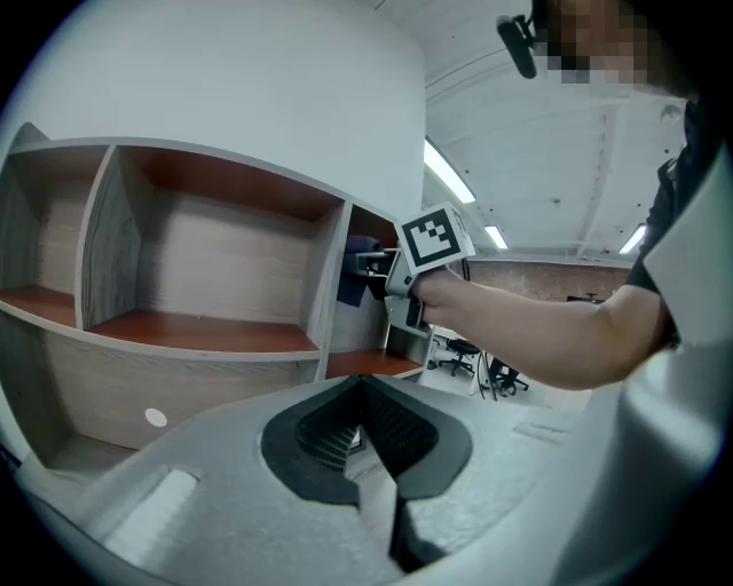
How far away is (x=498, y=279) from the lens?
14.167ft

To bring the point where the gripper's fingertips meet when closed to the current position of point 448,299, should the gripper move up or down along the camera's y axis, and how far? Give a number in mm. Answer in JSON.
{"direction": "up", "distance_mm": 43}

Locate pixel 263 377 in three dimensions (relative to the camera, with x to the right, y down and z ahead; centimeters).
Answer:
(-19.7, 17.1, 29.1)

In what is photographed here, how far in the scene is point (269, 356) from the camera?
0.18 meters

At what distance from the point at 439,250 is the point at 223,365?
1.268ft

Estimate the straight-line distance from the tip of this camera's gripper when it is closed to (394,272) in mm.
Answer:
121

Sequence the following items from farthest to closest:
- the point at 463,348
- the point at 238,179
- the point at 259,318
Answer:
the point at 463,348, the point at 259,318, the point at 238,179

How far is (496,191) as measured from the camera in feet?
6.80

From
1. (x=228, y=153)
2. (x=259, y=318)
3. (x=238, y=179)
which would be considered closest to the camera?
(x=228, y=153)

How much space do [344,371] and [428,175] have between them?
9.141 feet

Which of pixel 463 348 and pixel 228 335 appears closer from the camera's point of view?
pixel 228 335

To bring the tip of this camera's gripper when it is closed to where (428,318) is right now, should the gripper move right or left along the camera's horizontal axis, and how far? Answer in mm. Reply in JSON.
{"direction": "right", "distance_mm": 78}

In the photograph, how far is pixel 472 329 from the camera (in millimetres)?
191

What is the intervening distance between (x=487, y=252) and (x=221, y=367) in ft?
19.32

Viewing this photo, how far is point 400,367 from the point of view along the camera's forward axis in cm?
34.4

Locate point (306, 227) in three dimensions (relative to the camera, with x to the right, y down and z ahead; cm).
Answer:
(-11.2, -12.3, 31.4)

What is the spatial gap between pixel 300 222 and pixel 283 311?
0.565ft

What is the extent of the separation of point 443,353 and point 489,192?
2.92 m

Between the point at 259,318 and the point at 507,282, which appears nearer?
the point at 259,318

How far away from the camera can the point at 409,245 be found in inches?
7.33

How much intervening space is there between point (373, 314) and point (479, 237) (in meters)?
4.65

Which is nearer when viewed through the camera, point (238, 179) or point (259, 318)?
point (238, 179)

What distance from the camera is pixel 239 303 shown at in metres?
0.26

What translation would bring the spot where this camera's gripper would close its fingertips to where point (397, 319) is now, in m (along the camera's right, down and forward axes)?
(0.038, -0.013, 0.124)

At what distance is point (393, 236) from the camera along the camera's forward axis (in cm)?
33.3

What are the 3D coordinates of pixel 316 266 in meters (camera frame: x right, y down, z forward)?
(-0.075, -0.038, 0.265)

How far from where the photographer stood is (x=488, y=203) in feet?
7.98
